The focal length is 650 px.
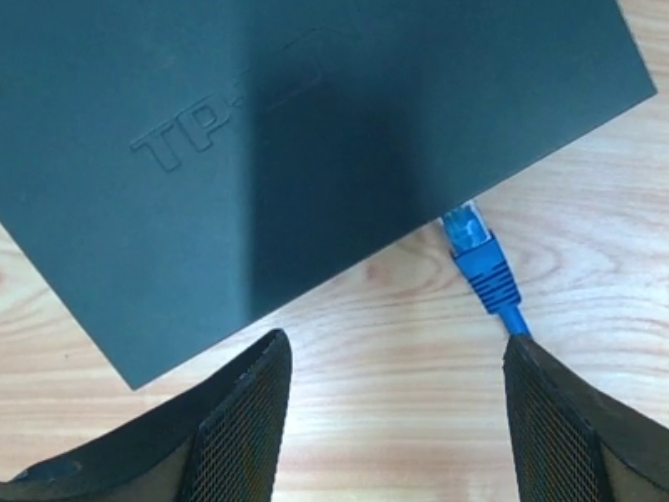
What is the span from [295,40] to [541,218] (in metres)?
0.09

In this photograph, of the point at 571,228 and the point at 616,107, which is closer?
the point at 616,107

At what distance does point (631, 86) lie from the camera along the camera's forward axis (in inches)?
5.94

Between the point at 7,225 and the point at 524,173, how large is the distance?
0.452 feet

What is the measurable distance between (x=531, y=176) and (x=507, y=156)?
1.18 inches

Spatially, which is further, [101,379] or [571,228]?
[101,379]

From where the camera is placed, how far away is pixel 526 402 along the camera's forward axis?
0.404 feet

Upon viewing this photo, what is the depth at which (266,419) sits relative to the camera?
0.12 metres

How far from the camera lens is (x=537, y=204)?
18.6 cm

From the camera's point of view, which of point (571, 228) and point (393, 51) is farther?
point (571, 228)

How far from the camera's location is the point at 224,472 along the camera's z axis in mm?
96

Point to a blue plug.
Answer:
(482, 265)

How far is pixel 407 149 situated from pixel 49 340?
5.05 inches

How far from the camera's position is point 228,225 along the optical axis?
6.58 inches

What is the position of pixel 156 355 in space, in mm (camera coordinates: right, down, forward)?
(-47, 28, 179)

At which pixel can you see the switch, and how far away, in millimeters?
(273, 109), 158 millimeters

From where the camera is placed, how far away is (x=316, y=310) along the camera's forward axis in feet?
0.66

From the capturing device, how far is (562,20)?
0.485 feet

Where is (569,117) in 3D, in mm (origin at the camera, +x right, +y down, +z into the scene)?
(57, -32, 154)
